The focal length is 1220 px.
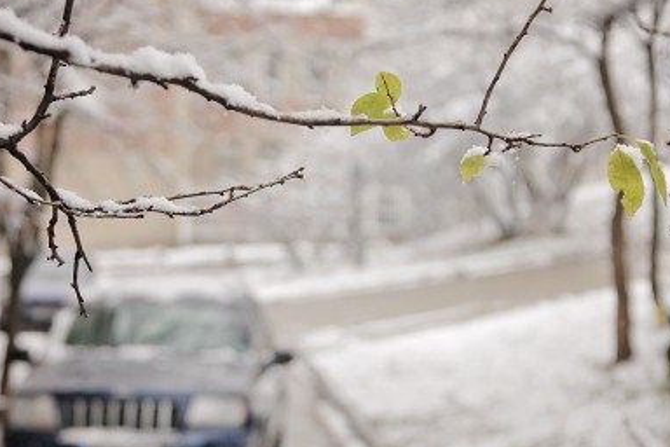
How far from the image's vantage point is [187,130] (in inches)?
578

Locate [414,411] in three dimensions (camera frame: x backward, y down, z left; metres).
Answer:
(-14.00, 2.16, -0.91)

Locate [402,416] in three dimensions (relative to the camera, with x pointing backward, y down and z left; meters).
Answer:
(-13.74, 2.17, -0.76)

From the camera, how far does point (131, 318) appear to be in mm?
9947

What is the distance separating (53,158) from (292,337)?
32.3 ft

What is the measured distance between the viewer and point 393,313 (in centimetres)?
2532

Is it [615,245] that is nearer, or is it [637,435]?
[637,435]

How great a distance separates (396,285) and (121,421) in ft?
74.8

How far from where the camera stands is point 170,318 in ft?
32.7

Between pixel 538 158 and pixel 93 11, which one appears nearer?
pixel 93 11

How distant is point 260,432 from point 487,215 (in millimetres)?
31518

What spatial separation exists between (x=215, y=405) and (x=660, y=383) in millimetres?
5369

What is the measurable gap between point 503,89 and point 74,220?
2806cm

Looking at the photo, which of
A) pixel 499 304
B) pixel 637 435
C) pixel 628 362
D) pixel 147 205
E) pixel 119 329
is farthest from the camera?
pixel 499 304

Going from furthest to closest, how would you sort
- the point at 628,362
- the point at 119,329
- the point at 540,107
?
1. the point at 540,107
2. the point at 628,362
3. the point at 119,329

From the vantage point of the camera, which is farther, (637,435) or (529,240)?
(529,240)

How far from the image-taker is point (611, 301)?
19.5m

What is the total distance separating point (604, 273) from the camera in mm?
29331

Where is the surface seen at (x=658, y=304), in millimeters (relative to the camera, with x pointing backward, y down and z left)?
(-7810, 523, -2088)

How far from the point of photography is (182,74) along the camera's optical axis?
1789 millimetres

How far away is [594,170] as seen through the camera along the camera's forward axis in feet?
154

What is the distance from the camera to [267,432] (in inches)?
373

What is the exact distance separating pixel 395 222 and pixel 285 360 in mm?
34114
